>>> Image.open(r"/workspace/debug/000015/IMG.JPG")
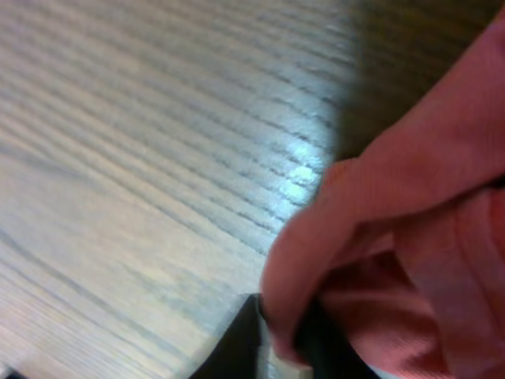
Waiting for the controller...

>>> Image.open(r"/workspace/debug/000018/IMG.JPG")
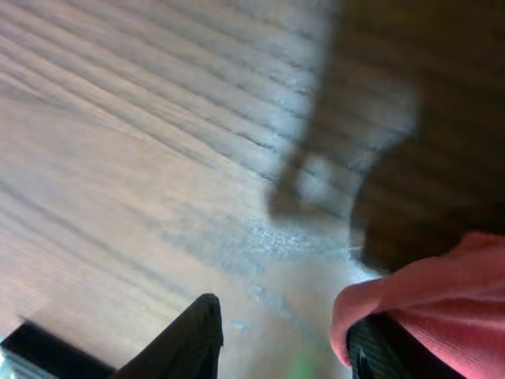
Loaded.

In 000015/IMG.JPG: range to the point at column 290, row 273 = 9.3cm.
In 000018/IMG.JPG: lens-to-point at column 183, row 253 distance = 14.5cm.
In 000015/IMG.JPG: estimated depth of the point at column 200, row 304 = 14.0cm.
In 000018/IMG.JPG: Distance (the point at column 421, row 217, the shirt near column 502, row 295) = 2.7cm.
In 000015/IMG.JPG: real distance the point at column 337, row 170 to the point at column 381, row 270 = 2.9cm.
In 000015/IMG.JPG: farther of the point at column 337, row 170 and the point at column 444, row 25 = The point at column 337, row 170.
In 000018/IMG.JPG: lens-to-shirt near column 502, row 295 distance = 8.1cm.
